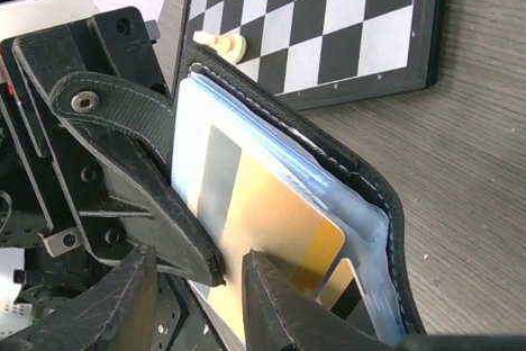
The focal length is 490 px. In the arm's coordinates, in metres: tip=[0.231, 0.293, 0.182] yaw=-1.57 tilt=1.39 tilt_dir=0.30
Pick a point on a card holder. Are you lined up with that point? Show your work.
Card holder: pixel (336, 158)
Going straight down, the gripper lands at: (495, 299)
Error right in the image ≈ 0.051 m (as if seen from straight overhead; perspective puts the point's pixel left of the landing spot)
Error up in the image ≈ 0.016 m
Image right, in the arm's axes = (cos(yaw), sin(yaw)) = (cos(-1.57), sin(-1.57)) = (0.001, -1.000)
Image up, in the arm's axes = (-sin(yaw), cos(yaw)) = (1.000, 0.001)
Move = error right * image right + error up * image up = 0.051 * (0.001, -1.000) + 0.016 * (1.000, 0.001) = (0.016, -0.051) m
New position = tip + move = (0.231, 0.293) + (0.016, -0.051) = (0.247, 0.242) m
Length of the move = sqrt(0.016^2 + (-0.051)^2) = 0.053 m
Lined up (within 0.02 m)? 0.053 >= 0.02, so no
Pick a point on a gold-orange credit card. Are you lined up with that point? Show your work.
Gold-orange credit card: pixel (256, 216)
Going straight down, the gripper lands at: (495, 299)
Error right in the image ≈ 0.020 m (as if seen from straight overhead; perspective puts the point's pixel left of the landing spot)
Error up in the image ≈ 0.009 m
Image right, in the arm's axes = (cos(yaw), sin(yaw)) = (cos(-1.57), sin(-1.57)) = (0.001, -1.000)
Image up, in the arm's axes = (-sin(yaw), cos(yaw)) = (1.000, 0.001)
Move = error right * image right + error up * image up = 0.020 * (0.001, -1.000) + 0.009 * (1.000, 0.001) = (0.009, -0.020) m
New position = tip + move = (0.231, 0.293) + (0.009, -0.020) = (0.240, 0.273) m
Length of the move = sqrt(0.009^2 + (-0.020)^2) = 0.022 m
Lined up (within 0.02 m)? 0.022 >= 0.02, so no
